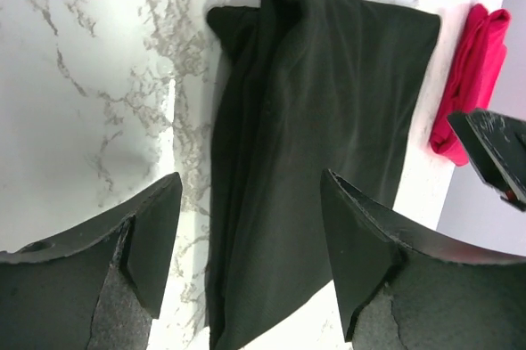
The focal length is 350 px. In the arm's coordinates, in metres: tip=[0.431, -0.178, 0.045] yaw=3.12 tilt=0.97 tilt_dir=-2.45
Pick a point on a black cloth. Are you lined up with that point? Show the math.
Black cloth: pixel (322, 89)
Where the gripper would land, going straight down: (198, 161)
Gap right in the image ~ 0.066 m
Gap up in the image ~ 0.030 m
Image right, in the arm's axes = (cos(yaw), sin(yaw)) = (cos(3.12), sin(3.12)) = (-1.000, 0.022)
Image up, in the arm's axes = (-sin(yaw), cos(yaw)) = (-0.022, -1.000)
Move = gap right * image right + gap up * image up = 0.066 * (-1.000, 0.022) + 0.030 * (-0.022, -1.000) = (-0.067, -0.029) m
Target = tip + move = (0.431, -0.178) + (-0.067, -0.029) = (0.364, -0.207) m
Length of the move = sqrt((-0.067)**2 + (-0.029)**2) = 0.073 m
Lined up (within 0.02 m)? 0.073 >= 0.02, so no
